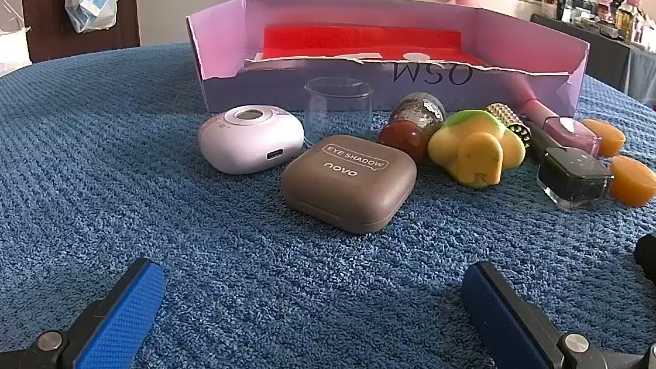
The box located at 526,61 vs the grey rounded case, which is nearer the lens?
The grey rounded case
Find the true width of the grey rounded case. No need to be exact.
~5 centimetres
